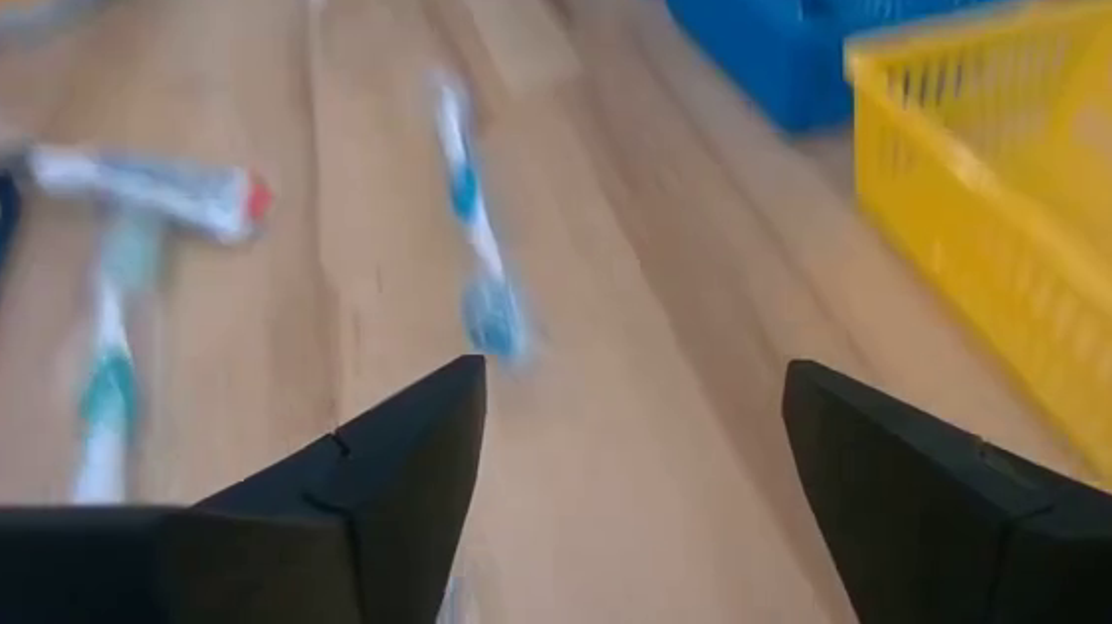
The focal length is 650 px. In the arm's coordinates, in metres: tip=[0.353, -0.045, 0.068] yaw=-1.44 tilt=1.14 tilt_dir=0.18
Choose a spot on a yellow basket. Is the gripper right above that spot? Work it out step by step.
Yellow basket: pixel (1043, 102)
Where the gripper would land: (655, 559)
Offset right in the picture ≈ 0.155 m
Offset up in the picture ≈ 0.151 m
Picture right, in the arm's axes = (cos(yaw), sin(yaw)) = (cos(-1.44), sin(-1.44)) = (0.130, -0.991)
Picture up, in the arm's axes = (-sin(yaw), cos(yaw)) = (0.991, 0.130)
Move = offset right × picture right + offset up × picture up = 0.155 × (0.130, -0.991) + 0.151 × (0.991, 0.130) = (0.170, -0.134) m
Goal = tip + move = (0.353, -0.045) + (0.170, -0.134) = (0.523, -0.179) m
Length of the move = √(0.170² + (-0.134)²) = 0.216 m
Lined up (within 0.02 m)? 0.216 ≥ 0.02, so no
